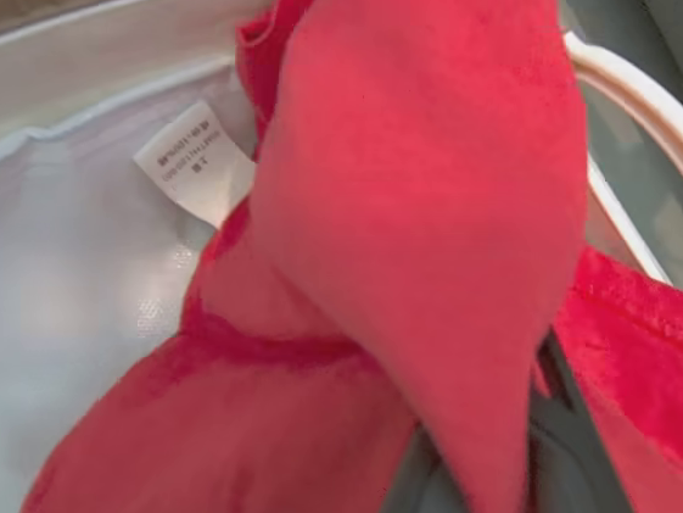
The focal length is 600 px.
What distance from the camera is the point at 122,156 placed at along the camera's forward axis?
0.186m

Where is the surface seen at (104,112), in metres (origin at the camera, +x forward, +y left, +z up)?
(0.168, 0.058, 0.036)

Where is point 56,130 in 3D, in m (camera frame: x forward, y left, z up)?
(0.164, 0.067, 0.030)

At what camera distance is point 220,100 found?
0.187 m

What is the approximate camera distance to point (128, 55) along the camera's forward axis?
0.511 ft

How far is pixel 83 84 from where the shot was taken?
0.156 meters

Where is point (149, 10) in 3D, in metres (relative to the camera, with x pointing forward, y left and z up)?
(0.146, 0.041, 0.054)

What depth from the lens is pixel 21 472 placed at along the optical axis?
201mm

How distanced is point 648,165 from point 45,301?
350mm

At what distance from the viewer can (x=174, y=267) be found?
0.220 metres

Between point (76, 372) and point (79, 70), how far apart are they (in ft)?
0.334

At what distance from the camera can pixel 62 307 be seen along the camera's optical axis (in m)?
0.205

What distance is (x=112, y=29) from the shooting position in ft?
0.479

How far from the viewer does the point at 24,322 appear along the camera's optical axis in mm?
199

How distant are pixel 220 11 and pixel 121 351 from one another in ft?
0.377
